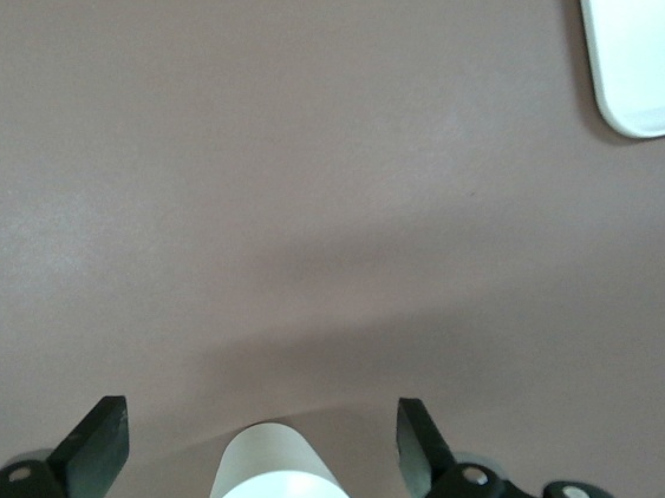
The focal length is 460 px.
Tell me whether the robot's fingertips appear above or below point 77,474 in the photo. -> above
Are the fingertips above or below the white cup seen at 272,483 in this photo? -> above
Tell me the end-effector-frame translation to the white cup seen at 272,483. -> right 0.002 metres / down 0.044 metres / forward 0.033 metres
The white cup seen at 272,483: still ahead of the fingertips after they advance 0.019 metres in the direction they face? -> yes
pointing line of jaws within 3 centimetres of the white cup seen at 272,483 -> no
